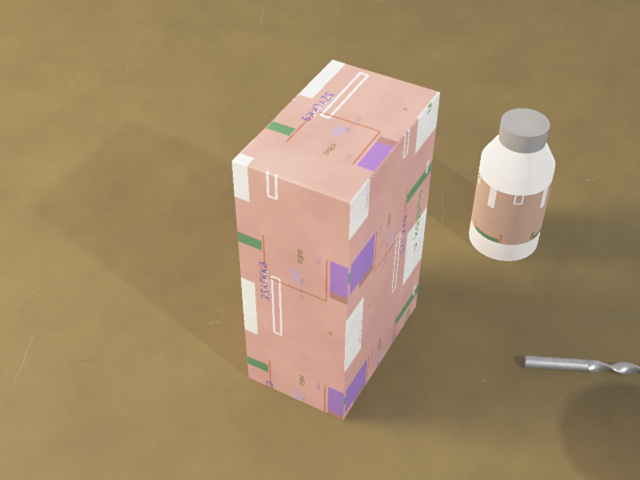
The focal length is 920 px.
**Question:** Estimate depth: the bottle located at (x=513, y=187). Answer in inches. Reply in plain English.
**Answer:** It's roughly 22.8 inches from the lens.

**Question:** Length of the straight line joining the box located at (x=333, y=231) and the bottle located at (x=513, y=187)? Answer in inches. Reply in plain English.
**Answer:** About 7.5 inches.

**Question:** Taking 7.9 inches as the threshold, is the box located at (x=333, y=231) beyond it from the camera? Yes or no?
**Answer:** Yes

**Question:** Is point (x=495, y=254) out past 15 inches from the camera? Yes or no?
**Answer:** Yes

